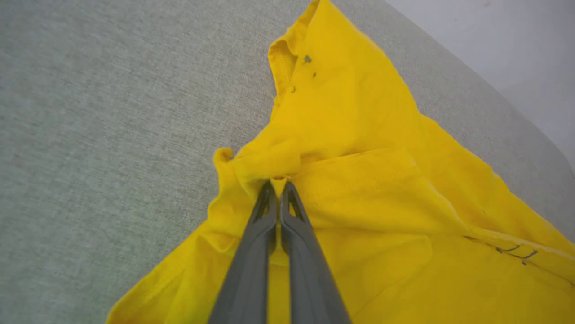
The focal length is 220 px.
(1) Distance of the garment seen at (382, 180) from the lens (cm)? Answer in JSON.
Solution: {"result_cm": 11.1}
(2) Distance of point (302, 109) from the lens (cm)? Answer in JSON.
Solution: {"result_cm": 11.9}
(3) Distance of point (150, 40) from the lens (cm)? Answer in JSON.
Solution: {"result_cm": 12.3}
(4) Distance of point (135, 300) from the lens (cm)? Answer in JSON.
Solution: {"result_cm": 8.7}
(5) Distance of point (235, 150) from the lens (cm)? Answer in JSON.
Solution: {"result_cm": 12.0}
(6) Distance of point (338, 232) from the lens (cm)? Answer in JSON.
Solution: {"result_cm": 11.5}
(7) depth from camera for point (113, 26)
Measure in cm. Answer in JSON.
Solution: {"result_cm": 11.8}
